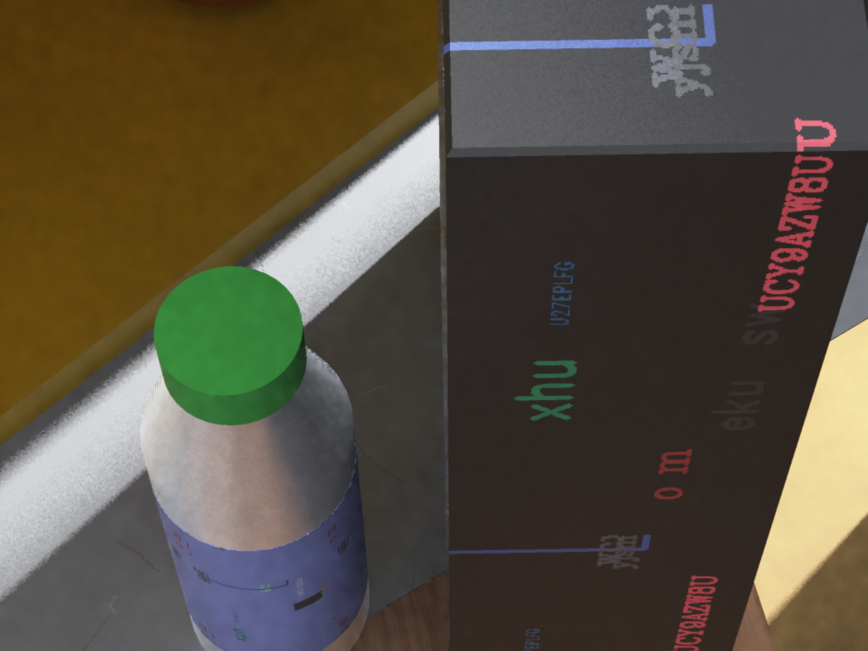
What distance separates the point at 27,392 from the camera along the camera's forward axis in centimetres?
55.6

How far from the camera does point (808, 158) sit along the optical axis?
0.825ft

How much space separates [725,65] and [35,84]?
1.263 ft

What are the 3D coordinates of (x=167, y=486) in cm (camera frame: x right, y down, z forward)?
(-5.7, 3.4, 44.6)

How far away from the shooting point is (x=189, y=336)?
0.42 metres

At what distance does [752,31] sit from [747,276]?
1.36 inches

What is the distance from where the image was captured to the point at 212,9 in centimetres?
62.0

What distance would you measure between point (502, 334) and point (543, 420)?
0.089 feet

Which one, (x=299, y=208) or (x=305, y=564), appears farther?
(x=299, y=208)

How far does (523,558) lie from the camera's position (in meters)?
0.35

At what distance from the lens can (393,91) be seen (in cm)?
60.5

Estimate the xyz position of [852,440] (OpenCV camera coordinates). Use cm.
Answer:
(32.3, 8.9, 160.8)

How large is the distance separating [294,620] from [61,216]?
0.15m

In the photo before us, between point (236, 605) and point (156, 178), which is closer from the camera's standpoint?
point (236, 605)

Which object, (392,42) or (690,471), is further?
(392,42)

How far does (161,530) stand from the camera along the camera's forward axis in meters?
0.55

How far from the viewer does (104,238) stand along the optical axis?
58.0cm
